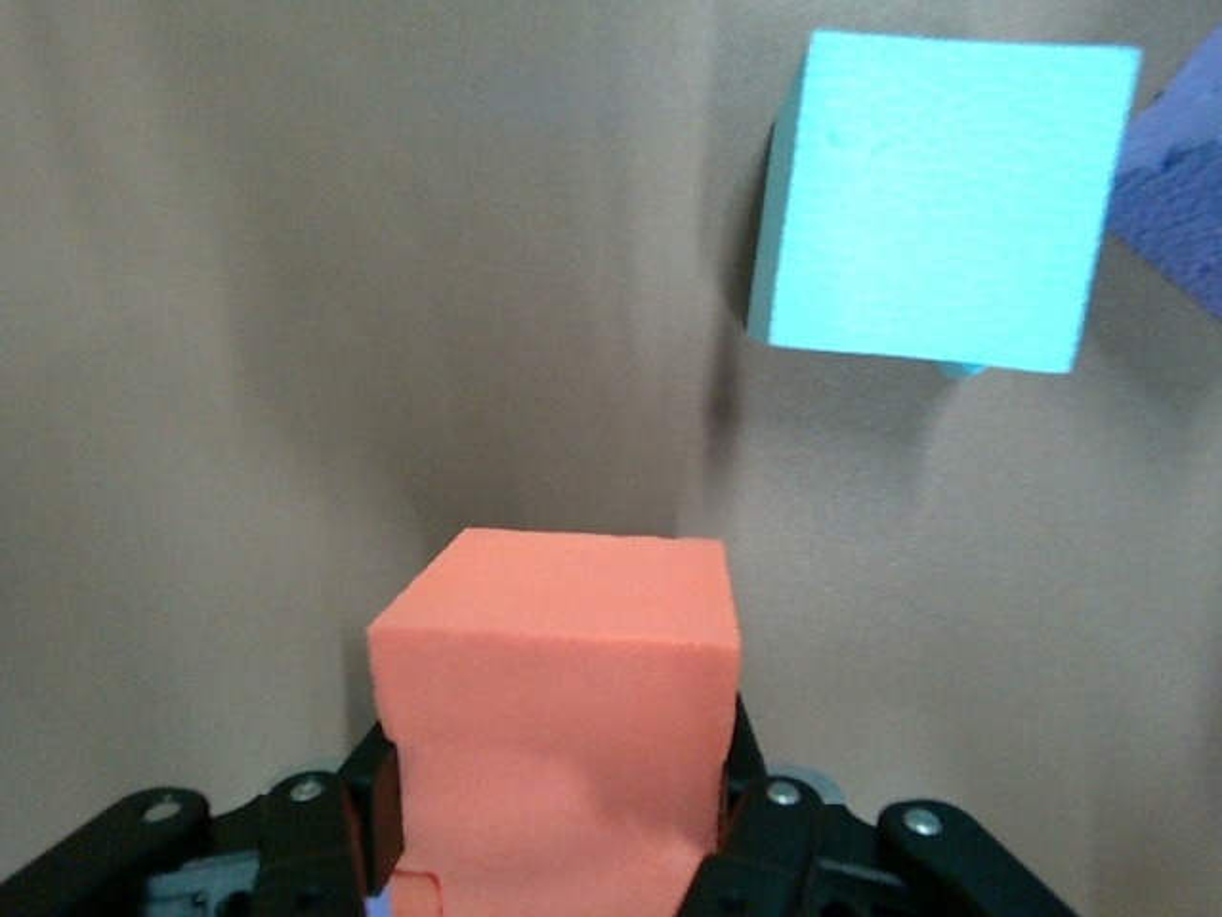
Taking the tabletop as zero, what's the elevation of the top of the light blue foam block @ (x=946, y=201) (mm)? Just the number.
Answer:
61
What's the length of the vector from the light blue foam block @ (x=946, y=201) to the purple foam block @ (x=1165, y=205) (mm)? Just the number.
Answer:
64
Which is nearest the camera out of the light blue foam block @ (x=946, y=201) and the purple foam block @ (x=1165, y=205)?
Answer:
light blue foam block
